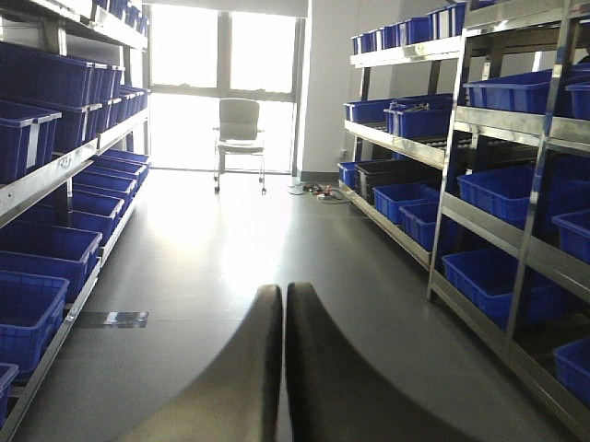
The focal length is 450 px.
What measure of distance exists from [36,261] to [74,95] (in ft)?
1.924

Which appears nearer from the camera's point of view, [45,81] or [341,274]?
[45,81]

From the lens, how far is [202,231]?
318.4cm

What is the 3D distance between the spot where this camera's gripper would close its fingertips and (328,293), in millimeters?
2280

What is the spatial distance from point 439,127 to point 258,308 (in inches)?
110.16

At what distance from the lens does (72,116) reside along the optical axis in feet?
5.117

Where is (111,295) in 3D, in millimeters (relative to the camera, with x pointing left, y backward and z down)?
(829, -2178, 451)

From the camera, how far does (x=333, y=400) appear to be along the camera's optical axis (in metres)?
0.067

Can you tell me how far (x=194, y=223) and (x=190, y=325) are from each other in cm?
148.7

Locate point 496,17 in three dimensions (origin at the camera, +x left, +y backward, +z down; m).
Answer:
(-0.841, -1.820, -0.732)

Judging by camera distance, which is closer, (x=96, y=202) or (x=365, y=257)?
(x=96, y=202)

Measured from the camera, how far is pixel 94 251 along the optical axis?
72.74 inches

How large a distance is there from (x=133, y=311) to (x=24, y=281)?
67.6cm

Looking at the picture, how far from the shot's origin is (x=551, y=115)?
57.73 inches

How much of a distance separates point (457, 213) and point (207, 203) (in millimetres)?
2363

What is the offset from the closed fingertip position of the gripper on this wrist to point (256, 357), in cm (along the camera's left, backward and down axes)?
(0.5, 4.0, -0.2)

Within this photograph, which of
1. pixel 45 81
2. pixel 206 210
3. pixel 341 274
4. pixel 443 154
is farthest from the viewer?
pixel 206 210

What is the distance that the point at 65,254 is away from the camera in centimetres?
189.6

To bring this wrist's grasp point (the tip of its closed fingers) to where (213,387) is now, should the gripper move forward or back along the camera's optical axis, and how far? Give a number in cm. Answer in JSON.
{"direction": "back", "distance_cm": 4.9}

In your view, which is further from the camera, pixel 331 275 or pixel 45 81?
pixel 331 275

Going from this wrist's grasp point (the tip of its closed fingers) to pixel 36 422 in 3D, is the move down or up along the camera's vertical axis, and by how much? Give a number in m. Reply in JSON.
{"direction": "down", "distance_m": 0.631}

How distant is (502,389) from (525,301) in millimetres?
330

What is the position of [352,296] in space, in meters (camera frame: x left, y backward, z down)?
(-0.346, -2.323, 0.488)

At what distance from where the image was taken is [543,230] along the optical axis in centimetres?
155.9

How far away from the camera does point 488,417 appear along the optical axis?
1.501m

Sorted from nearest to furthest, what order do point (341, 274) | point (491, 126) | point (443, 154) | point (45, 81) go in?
point (45, 81), point (491, 126), point (443, 154), point (341, 274)

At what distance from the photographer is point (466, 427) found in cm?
144.9
